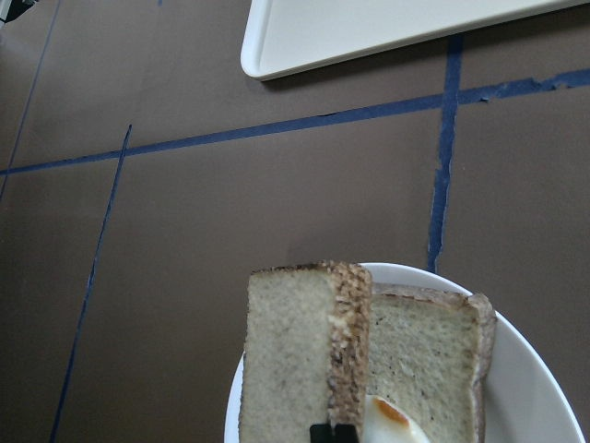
Estimate the distance from the camera to point (2, 374). Reply in plain English.
Point (2, 374) is at a depth of 580 mm.
Point (150, 203) — depth? Reply in plain English.
Relative to the camera, point (150, 203) sits at a depth of 463 mm.
Report the depth value at point (342, 356). Reply in plain English.
The z-distance from the camera to point (342, 356) is 138 mm.
From where the camera sits, does point (70, 193) lie nearer than point (391, 348)?
no
point (183, 352) further than 700 mm from cam
no
